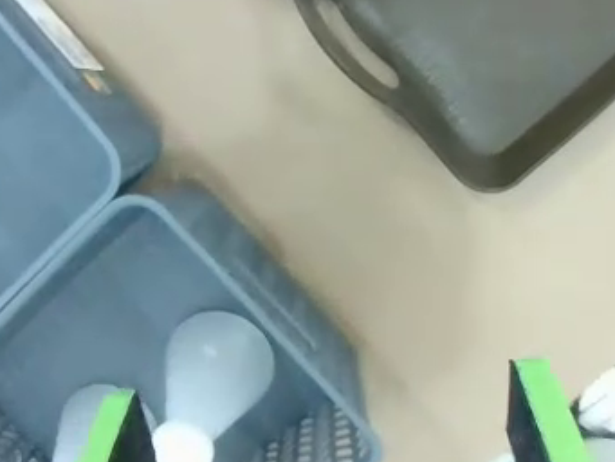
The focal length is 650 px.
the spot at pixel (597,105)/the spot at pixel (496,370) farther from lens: the spot at pixel (496,370)
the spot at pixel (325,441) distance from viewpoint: 44.9 cm
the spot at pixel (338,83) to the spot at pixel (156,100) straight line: 13.2 cm
